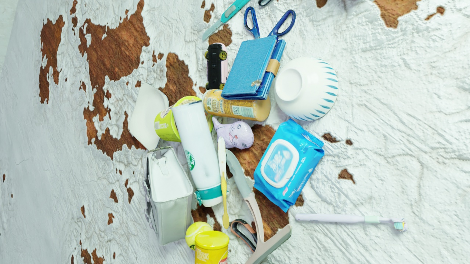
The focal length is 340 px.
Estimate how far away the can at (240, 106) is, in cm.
70.1
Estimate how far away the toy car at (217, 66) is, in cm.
76.8
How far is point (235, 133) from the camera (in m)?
0.70
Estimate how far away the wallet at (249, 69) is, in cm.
65.5
